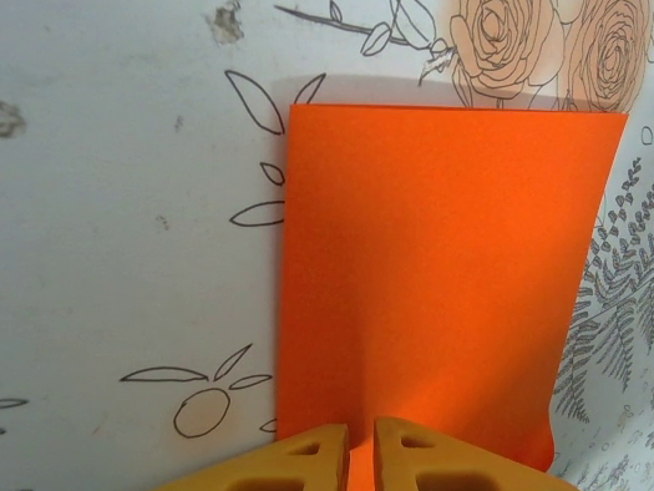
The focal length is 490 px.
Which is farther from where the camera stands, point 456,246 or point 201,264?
point 456,246

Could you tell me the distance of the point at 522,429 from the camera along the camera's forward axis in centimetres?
14.1

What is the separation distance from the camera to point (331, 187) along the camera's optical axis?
0.239ft

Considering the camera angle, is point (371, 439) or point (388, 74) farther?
point (371, 439)

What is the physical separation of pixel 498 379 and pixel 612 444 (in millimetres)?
125

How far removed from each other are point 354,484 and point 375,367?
0.028m

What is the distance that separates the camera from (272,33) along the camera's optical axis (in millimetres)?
62

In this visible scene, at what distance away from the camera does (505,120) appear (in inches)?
3.57

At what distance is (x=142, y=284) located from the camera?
0.061 metres

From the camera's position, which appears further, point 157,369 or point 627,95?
point 627,95

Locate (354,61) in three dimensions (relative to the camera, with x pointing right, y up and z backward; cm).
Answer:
(0.4, 2.6, -7.0)

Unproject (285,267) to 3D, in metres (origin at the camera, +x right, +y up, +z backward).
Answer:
(-0.006, -0.003, -0.073)

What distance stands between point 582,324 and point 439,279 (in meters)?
0.078

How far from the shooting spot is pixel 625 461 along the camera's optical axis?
22.6 centimetres

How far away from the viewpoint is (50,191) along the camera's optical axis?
0.052 m

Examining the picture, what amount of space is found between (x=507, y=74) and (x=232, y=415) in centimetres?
7.7

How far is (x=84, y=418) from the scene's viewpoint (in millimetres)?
62

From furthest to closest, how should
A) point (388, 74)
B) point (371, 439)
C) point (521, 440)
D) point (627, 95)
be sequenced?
point (521, 440) → point (627, 95) → point (371, 439) → point (388, 74)

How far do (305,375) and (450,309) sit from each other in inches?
1.37

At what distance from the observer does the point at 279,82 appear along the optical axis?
0.064m

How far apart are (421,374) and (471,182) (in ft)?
0.133

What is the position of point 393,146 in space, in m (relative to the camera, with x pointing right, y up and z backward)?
(0.010, 0.015, -0.077)

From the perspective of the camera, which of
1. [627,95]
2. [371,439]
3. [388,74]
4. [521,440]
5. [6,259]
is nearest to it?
[6,259]
